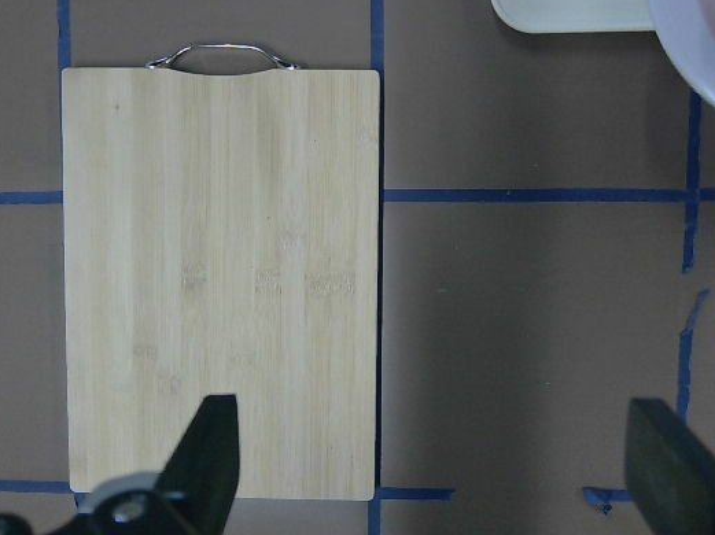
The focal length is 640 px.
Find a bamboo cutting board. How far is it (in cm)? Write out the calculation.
Location: (221, 275)
Opposite edges: (65, 283), (376, 285)
Span in the image = √((376 − 65)² + (285 − 283)²) = 311 px
Physical span ≈ 24.3 cm
Distance = focal length × physical span ÷ span in the image = 640 × 24.3 ÷ 311 = 50.0 cm
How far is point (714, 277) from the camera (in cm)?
48.5
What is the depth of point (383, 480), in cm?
50.7
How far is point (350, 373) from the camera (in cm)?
49.2
